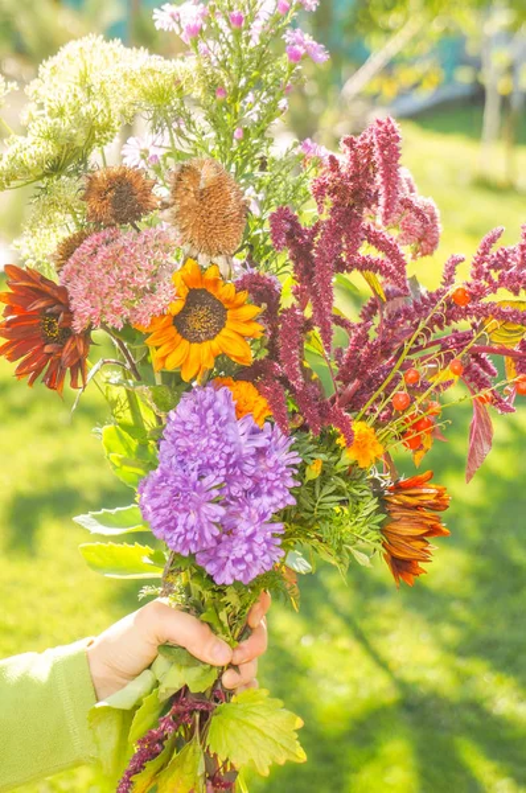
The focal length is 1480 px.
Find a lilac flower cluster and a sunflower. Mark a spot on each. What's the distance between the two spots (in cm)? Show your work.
Lilac flower cluster: at (221, 487), depth: about 83.4 cm
Sunflower: at (202, 324), depth: about 83.1 cm
Gap in the image plane: about 9.2 cm
Depth gap = 83.4 - 83.1 = 0.3 cm
Total distance = sqrt(gap in the image plane^2 + depth gap^2) = sqrt(9.2^2 + 0.3^2) = 9.2 cm
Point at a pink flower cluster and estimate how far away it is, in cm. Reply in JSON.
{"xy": [120, 278], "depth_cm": 81.2}
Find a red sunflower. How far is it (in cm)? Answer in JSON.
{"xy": [413, 525], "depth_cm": 88.4}
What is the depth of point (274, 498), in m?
0.83
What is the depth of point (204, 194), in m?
0.82
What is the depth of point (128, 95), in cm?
87.7
